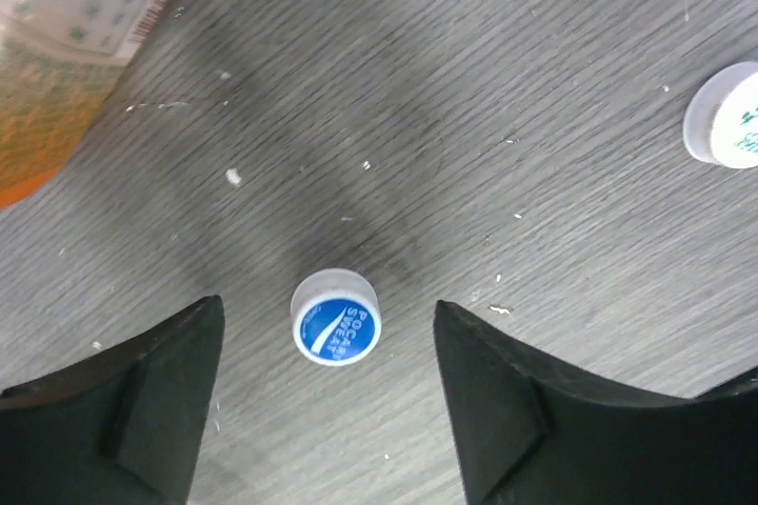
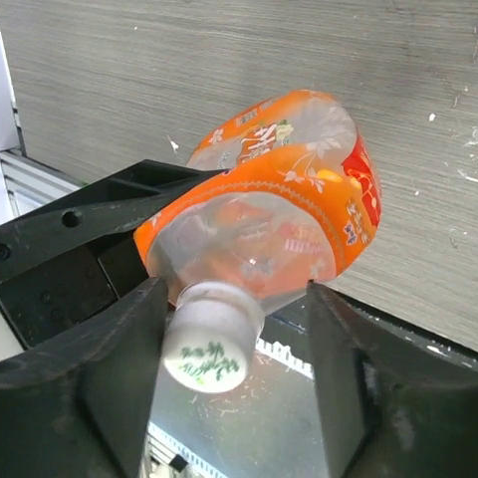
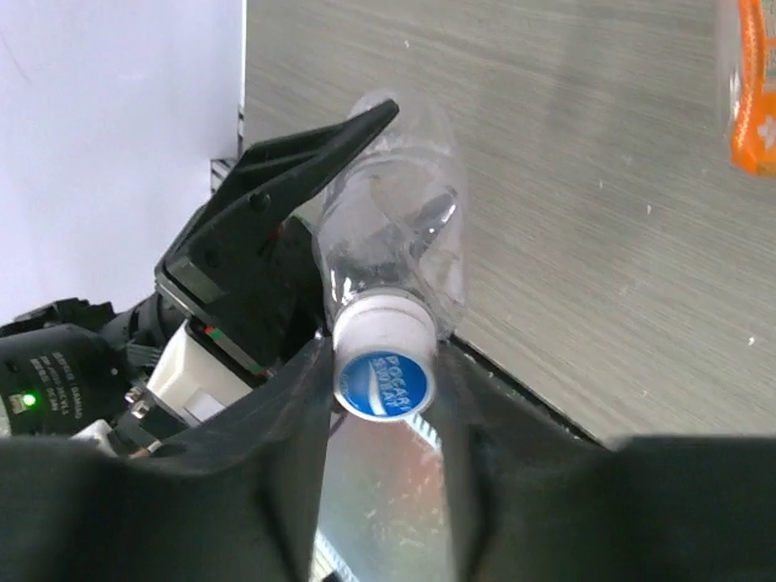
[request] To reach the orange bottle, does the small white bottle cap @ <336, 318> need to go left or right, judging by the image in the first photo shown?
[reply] left
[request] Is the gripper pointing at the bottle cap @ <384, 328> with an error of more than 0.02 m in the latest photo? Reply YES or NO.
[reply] NO
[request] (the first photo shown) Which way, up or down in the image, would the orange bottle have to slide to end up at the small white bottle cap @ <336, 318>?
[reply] down
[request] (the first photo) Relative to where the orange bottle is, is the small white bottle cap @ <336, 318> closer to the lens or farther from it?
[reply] farther
